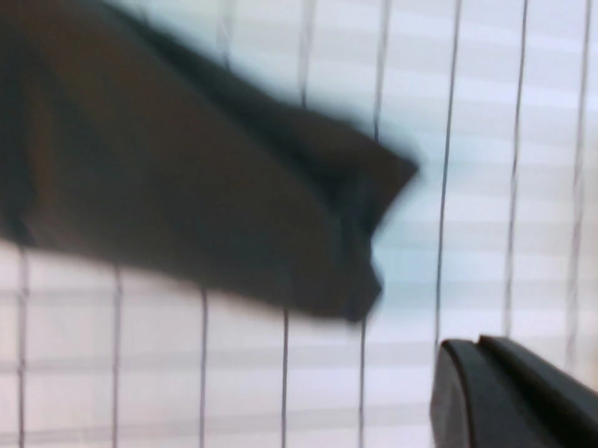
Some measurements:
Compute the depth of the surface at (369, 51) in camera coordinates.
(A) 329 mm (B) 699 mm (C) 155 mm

A

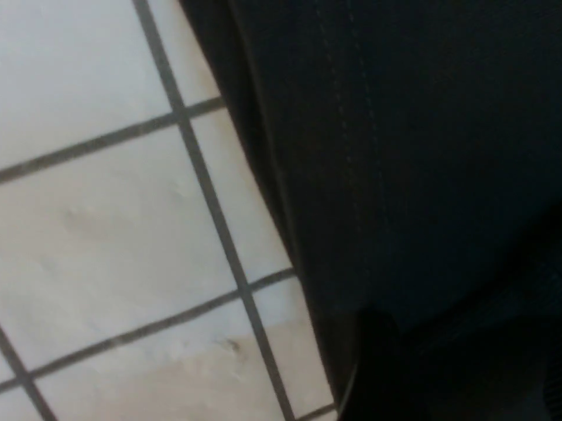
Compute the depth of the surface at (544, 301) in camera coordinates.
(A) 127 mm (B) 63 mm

A

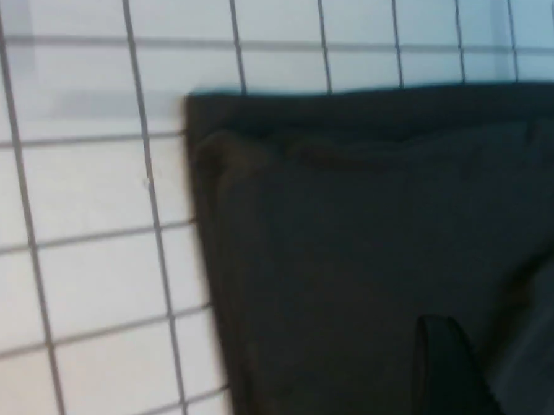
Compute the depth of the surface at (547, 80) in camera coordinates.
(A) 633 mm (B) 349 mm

B

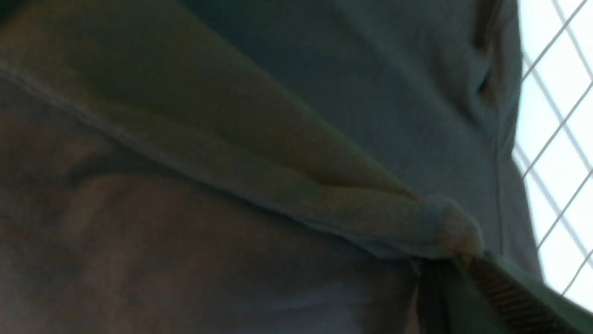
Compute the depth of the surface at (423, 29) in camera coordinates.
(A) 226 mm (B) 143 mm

A

